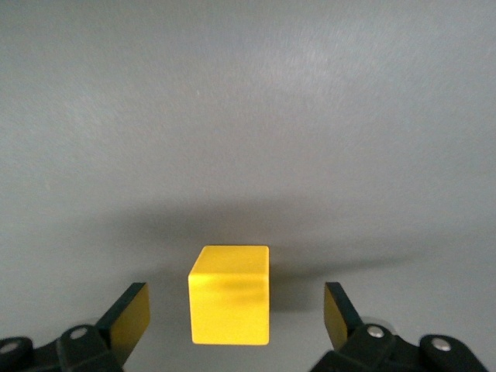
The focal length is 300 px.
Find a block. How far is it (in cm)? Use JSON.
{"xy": [228, 279], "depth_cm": 17.5}
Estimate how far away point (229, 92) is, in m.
0.212
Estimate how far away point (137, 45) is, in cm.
21.0
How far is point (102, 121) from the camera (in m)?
0.219
